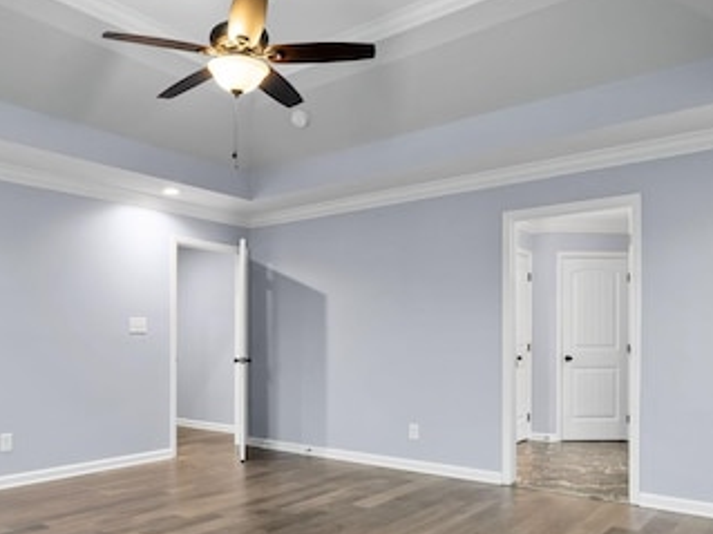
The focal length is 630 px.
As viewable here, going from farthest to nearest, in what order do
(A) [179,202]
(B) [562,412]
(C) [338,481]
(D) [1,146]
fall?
(B) [562,412]
(A) [179,202]
(C) [338,481]
(D) [1,146]

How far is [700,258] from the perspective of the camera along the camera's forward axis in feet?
15.2

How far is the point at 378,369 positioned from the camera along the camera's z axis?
5920mm

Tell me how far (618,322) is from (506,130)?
13.1 feet

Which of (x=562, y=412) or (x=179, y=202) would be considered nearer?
(x=179, y=202)

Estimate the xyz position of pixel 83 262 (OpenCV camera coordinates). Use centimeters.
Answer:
(-237, -4, 521)

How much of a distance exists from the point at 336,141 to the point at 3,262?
2.96 metres

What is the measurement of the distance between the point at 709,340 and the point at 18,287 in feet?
16.5

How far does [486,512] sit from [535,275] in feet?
13.4

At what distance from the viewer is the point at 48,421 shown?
15.7 feet

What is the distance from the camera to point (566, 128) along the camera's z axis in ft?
15.3

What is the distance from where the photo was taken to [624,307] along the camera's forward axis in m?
8.08

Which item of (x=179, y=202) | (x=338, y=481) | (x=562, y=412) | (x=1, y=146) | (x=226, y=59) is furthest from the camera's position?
(x=562, y=412)

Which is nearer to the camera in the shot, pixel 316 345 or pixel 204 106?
pixel 204 106

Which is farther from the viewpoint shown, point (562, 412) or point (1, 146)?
point (562, 412)

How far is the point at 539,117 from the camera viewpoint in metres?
4.82

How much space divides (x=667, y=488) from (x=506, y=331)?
1557 millimetres

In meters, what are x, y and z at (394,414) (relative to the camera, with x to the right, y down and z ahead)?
(0.32, 1.37, 5.79)

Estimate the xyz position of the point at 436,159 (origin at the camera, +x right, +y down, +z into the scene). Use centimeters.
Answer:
(58, -81, 519)

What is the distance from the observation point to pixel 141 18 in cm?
405

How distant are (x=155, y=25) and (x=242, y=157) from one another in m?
2.03

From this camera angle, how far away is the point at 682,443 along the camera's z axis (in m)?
4.57

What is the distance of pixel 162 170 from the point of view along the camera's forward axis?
17.9 ft
